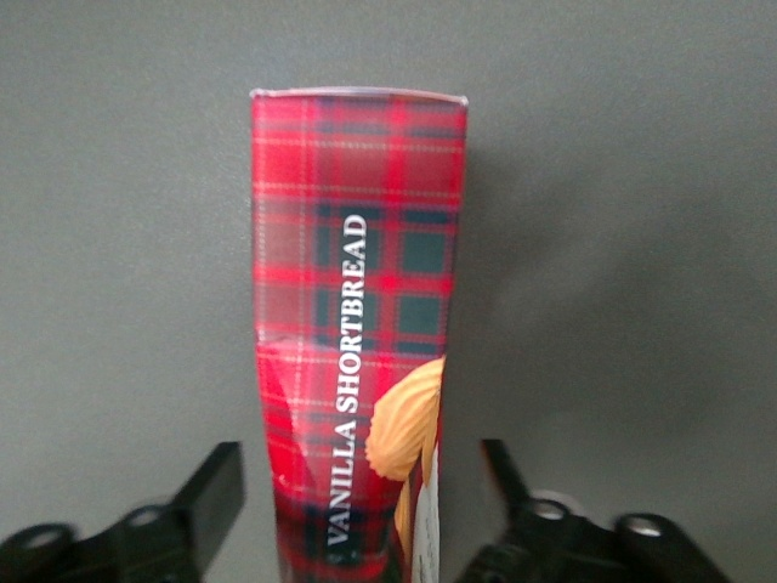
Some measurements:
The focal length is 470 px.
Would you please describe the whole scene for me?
A red and dark green plaid box labelled "VANILLA SHORTBREAD" lies on a plain grey surface, with a picture of golden biscuits on its side. Two black gripper fingers reach in from the lower left and lower right, on either side of the box.
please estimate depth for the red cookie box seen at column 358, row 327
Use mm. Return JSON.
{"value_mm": 90}
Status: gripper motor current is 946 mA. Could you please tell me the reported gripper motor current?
The reported gripper motor current is 946 mA.
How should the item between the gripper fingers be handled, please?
Please grip it gently by its sides, as it looks like a thin box that could be crushed and may hold fragile biscuits.
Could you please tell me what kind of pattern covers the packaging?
It has a tartan plaid pattern.
